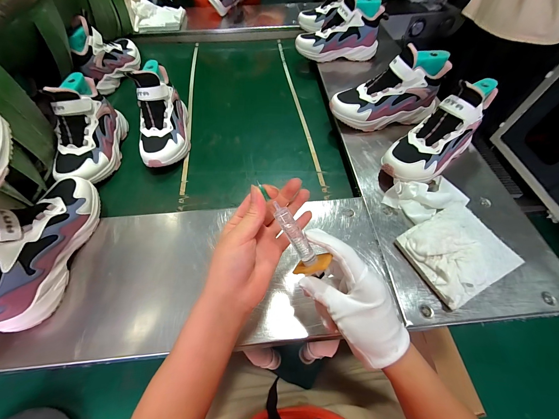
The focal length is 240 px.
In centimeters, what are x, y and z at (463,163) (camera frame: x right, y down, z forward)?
(39.9, -10.0, 51.2)

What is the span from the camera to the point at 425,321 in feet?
1.153

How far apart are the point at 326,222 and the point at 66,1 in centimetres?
80.2

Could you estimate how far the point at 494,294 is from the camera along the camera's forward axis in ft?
1.214

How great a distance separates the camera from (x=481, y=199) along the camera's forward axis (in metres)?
0.463

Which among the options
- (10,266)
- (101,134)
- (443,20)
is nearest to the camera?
(10,266)

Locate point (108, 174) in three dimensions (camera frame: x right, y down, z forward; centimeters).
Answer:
(-37.8, -7.8, 52.3)

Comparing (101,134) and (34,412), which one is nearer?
(101,134)

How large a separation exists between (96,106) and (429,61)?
0.714 meters

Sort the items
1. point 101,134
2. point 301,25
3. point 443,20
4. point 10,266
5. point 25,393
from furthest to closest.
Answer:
point 443,20 → point 25,393 → point 301,25 → point 101,134 → point 10,266

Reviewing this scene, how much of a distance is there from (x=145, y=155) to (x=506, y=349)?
1.620 m

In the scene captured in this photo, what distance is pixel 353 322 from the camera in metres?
0.233

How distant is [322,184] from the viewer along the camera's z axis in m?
0.534

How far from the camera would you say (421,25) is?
1.151m

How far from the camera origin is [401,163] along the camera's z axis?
17.05 inches

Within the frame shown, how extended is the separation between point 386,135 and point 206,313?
22.35 inches

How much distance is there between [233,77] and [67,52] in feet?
2.005

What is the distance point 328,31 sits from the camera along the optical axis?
2.242 ft

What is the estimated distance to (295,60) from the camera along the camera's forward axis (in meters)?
0.851

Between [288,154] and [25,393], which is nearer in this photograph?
[288,154]

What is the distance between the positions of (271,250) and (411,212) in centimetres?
30.5

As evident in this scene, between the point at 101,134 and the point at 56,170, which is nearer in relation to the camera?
the point at 56,170

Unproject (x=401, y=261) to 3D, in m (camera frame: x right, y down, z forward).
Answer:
(0.207, 0.087, 0.399)
